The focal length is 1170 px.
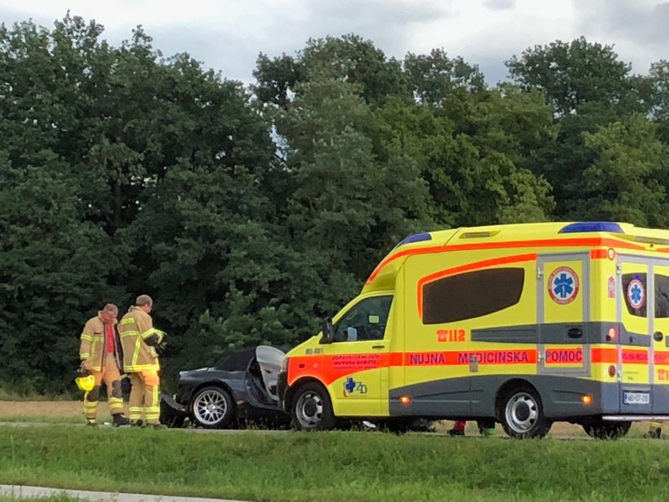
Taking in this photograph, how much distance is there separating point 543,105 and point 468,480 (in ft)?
155

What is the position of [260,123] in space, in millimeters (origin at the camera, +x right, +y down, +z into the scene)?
(-2960, -5062, 46469)

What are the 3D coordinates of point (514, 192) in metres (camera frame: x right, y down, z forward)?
(7.94, -2.57, 51.50)

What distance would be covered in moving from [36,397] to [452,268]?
97.0ft

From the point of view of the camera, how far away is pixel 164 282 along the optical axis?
45312 mm

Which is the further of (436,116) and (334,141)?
(436,116)

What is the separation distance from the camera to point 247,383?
1795 centimetres

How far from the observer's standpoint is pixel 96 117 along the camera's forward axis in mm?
46969

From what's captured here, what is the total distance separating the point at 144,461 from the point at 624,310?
5.96 m

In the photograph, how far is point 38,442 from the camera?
15.1 m

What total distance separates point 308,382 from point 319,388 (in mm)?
236

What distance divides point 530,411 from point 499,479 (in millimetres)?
2148

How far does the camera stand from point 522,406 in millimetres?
14102

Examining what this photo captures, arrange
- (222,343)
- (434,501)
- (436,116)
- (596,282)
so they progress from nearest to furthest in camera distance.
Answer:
(434,501), (596,282), (222,343), (436,116)

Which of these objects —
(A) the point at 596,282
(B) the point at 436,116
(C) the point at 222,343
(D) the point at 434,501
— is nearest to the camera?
(D) the point at 434,501

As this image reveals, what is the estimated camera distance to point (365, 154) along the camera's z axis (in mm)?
44719

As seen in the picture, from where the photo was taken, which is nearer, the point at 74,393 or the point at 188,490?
the point at 188,490

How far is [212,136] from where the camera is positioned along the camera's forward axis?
46188 millimetres

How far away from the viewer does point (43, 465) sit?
560 inches

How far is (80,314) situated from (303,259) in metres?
8.96

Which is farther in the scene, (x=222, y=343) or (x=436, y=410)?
(x=222, y=343)

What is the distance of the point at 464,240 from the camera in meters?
14.6

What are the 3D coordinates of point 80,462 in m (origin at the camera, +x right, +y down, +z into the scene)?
(-3.10, 2.58, 14.24)
